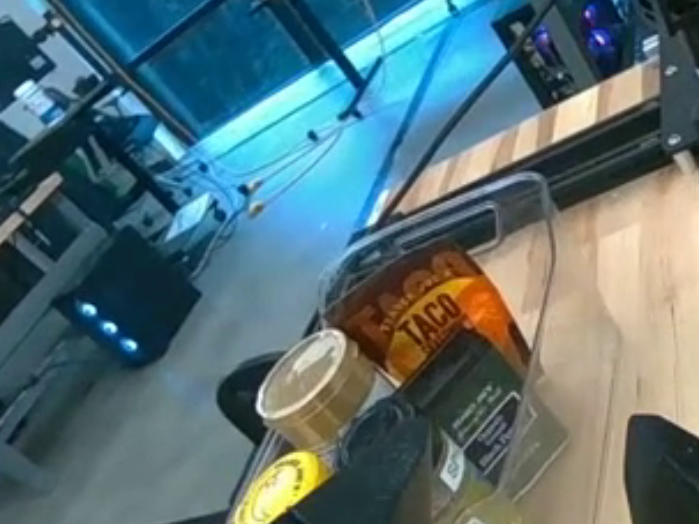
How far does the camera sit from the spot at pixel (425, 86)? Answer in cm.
418.5
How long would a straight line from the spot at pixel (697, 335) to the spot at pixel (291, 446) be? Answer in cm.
22.3
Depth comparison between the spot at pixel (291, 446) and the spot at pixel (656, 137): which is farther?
spot at pixel (656, 137)
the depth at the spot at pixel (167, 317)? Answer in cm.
384.0
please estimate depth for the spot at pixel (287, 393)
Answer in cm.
38.3
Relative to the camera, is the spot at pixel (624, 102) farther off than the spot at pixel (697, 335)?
Yes.
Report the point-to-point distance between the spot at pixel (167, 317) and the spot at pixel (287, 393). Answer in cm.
356.5
